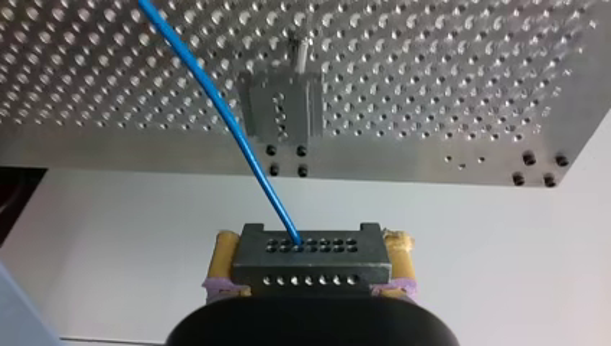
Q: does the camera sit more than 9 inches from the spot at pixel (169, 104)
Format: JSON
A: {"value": true}
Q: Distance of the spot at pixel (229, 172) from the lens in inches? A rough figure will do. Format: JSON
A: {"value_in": 18}
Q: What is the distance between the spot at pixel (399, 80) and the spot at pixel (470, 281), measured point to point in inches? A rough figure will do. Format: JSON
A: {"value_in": 23}
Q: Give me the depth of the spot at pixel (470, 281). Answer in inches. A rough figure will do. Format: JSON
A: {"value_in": 32}
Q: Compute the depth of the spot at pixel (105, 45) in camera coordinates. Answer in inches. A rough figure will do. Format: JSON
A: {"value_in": 13}
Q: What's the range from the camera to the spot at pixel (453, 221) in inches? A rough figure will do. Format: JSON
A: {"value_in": 36}
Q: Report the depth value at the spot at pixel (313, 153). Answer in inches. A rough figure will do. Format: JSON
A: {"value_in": 16}
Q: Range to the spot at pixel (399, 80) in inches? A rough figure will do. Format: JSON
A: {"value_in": 14}
